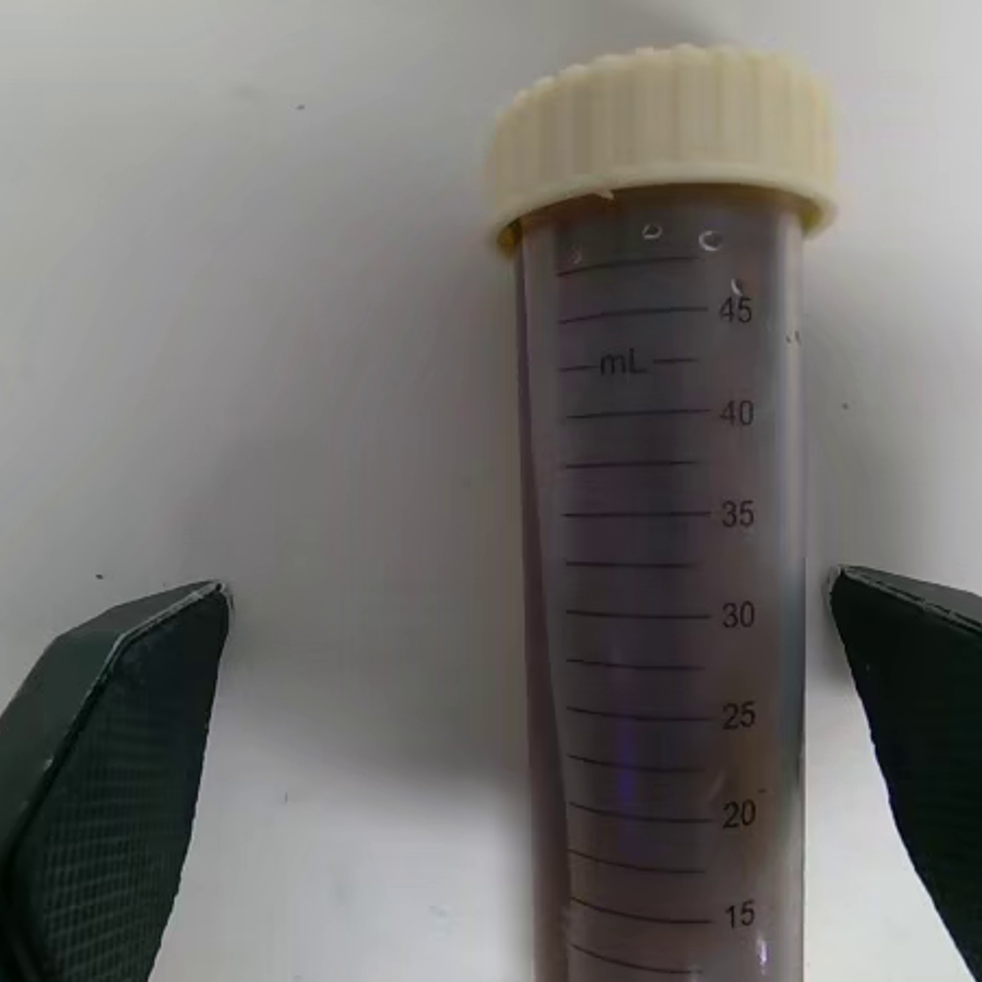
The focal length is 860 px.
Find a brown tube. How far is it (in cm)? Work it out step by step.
Pixel: (669, 656)
Edges: (523, 545), (802, 545)
Size in pixels = 802 - 523 = 279 px
Real size ≈ 2.7 cm
Distance = focal length * real size / size in pixels = 860 * 2.7 / 279 = 8.3 cm
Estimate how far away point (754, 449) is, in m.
0.079
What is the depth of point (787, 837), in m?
0.085
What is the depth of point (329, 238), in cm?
10.1
